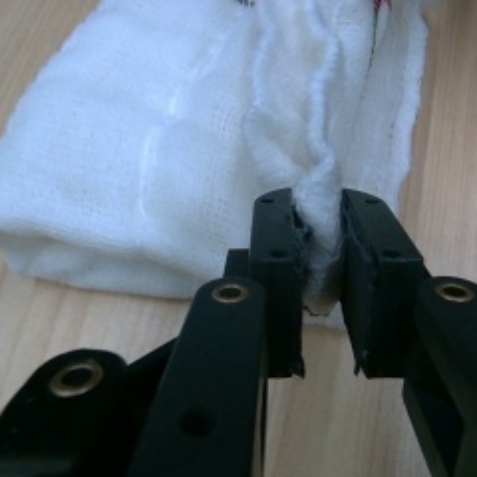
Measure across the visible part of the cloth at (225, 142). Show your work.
Actual size ≈ 12.4 cm
Endpoints: (9, 123), (408, 159)
Apparent size = √((408 - 9)² + (159 - 123)²) = 401 px
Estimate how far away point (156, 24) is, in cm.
13.8
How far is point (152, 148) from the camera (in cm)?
11.0
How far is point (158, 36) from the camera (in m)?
0.135
